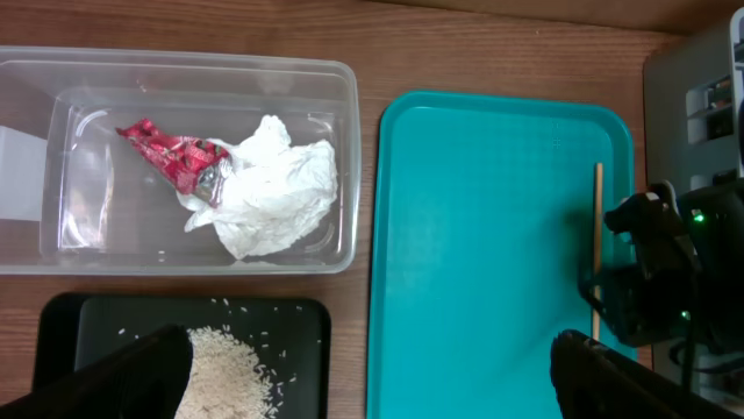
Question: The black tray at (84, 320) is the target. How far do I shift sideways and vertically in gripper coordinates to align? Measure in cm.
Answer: left by 29.8, down by 19.9

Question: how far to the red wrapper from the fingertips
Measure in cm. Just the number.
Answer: 33.5

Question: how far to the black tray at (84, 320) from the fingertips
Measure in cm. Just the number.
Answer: 42.2

